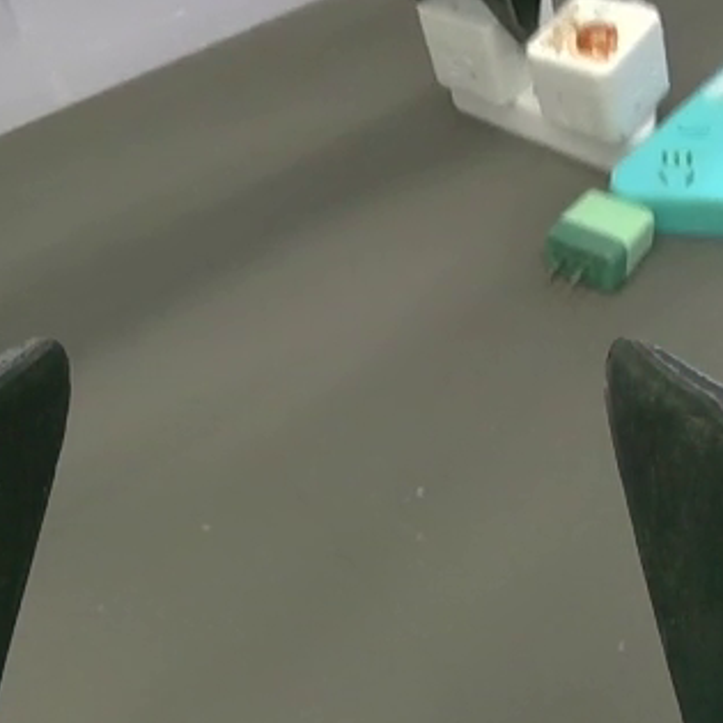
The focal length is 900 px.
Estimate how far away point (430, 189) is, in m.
0.55
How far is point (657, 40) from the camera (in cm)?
49.4
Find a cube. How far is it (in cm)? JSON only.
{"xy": [597, 58], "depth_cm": 47.9}
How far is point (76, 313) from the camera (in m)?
0.50
